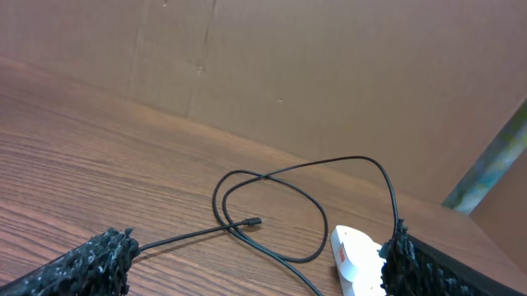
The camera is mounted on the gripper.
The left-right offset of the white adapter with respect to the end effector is 11.3 cm right.
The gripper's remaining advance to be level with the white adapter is 15.5 cm.
